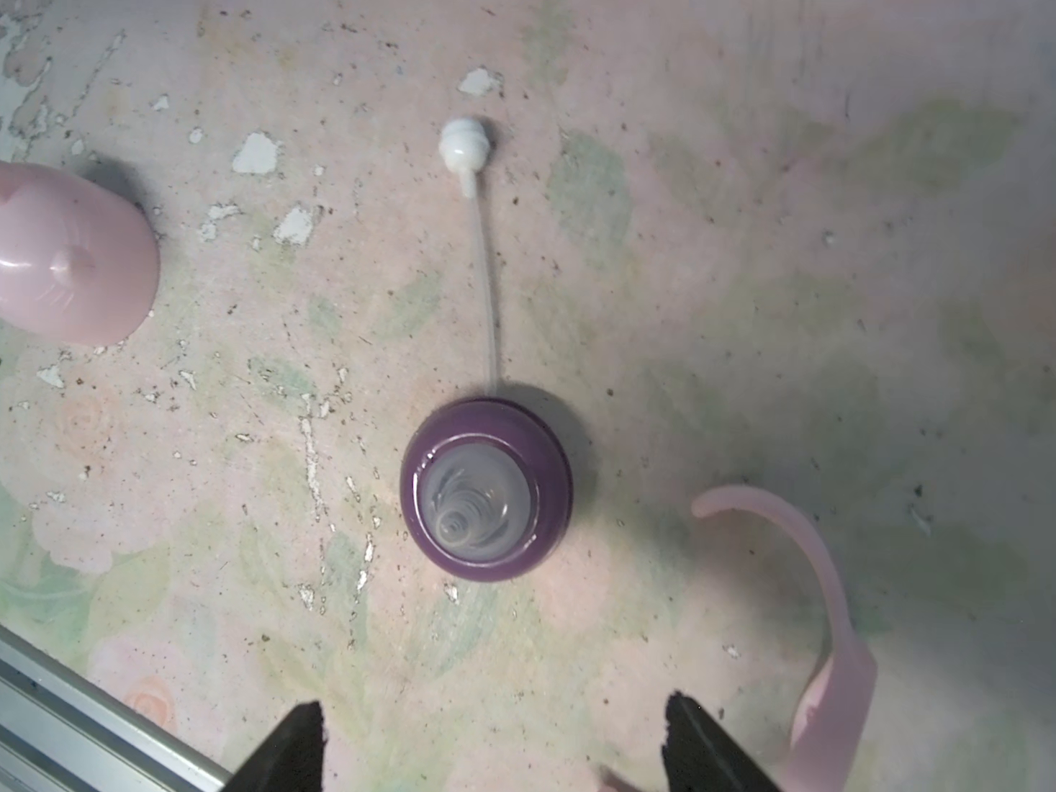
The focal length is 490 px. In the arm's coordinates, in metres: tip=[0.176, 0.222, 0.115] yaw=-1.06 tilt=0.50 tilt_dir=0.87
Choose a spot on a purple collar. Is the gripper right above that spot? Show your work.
Purple collar: at (557, 495)
Where the gripper would land: (534, 580)
Error right in the image ≈ 0.010 m
Error up in the image ≈ 0.034 m
Image right, in the arm's axes = (cos(yaw), sin(yaw)) = (cos(-1.06), sin(-1.06)) = (0.489, -0.872)
Image up, in the arm's axes = (-sin(yaw), cos(yaw)) = (0.872, 0.489)
Move = error right * image right + error up * image up = 0.010 * (0.489, -0.872) + 0.034 * (0.872, 0.489) = (0.035, 0.008) m
Goal = tip + move = (0.176, 0.222) + (0.035, 0.008) = (0.211, 0.230) m
Distance to move = sqrt(0.035^2 + 0.008^2) = 0.036 m
Lined up (within 0.02 m)? 0.036 >= 0.02, so no
